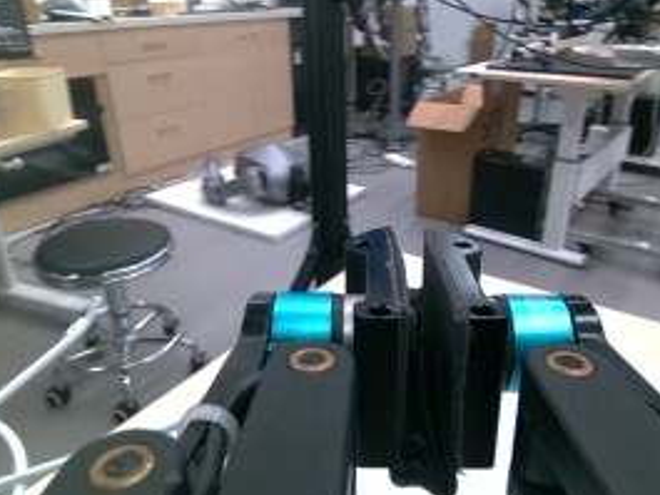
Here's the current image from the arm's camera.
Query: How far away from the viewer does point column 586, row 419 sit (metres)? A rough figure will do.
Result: ~0.06 metres
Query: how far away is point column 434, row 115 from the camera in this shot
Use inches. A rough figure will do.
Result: ~87 inches
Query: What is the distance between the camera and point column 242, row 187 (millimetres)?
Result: ~2505 millimetres
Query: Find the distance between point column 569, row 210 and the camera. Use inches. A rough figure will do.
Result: ~78 inches
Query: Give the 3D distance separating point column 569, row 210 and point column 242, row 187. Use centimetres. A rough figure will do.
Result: ~140 centimetres
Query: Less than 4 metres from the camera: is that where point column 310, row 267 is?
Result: Yes
